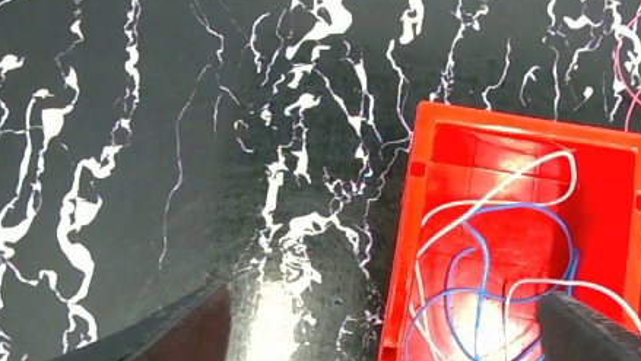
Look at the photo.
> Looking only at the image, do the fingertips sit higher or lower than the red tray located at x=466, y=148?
lower
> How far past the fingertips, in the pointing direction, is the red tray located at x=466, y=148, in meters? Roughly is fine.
approximately 0.16 m
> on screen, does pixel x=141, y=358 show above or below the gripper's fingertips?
below
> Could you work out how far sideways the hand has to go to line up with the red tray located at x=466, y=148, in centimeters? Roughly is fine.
right: 4 cm
